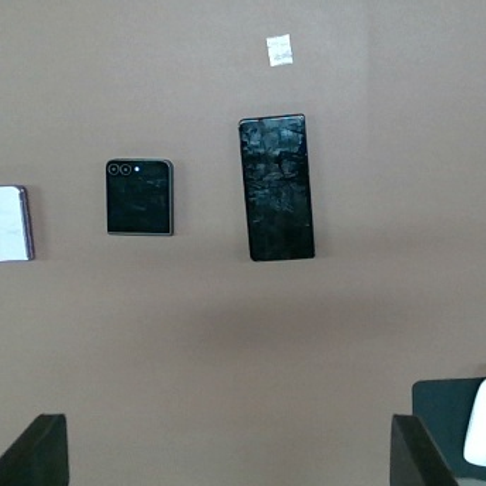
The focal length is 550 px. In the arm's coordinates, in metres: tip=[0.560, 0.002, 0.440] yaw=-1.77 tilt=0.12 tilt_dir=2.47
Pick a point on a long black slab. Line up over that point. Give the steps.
Long black slab: at (277, 188)
Spot straight below the gripper: (277, 197)
Gap right in the picture ≈ -0.001 m
Gap up in the picture ≈ 0.010 m
Picture right, in the arm's axes = (cos(yaw), sin(yaw)) = (cos(-1.77), sin(-1.77)) = (-0.198, -0.980)
Picture up, in the arm's axes = (-sin(yaw), cos(yaw)) = (0.980, -0.198)
Move = gap right × picture right + gap up × picture up = -0.001 × (-0.198, -0.980) + 0.010 × (0.980, -0.198) = (0.010, -0.001) m
Target = tip + move = (0.560, 0.002) + (0.010, -0.001) = (0.570, 0.001) m
Length of the move = √(0.010² + (-0.001)²) = 0.010 m
Already lined up (within 0.02 m)? 0.010 < 0.02, so yes
